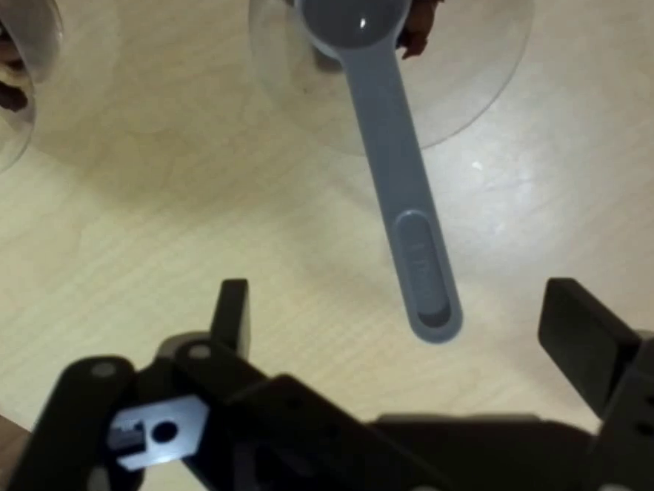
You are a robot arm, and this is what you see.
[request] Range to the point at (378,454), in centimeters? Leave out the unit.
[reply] 7.7
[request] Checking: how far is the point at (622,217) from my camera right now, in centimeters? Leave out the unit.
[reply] 29.6
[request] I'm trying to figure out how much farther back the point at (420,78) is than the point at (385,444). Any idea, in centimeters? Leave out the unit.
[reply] 17.4
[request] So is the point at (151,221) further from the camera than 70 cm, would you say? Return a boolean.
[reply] False
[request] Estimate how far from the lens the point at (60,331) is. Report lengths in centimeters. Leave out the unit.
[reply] 35.1
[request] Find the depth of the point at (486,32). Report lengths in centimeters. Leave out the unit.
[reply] 24.1
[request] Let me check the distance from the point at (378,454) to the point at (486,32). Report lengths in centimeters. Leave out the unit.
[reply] 21.4
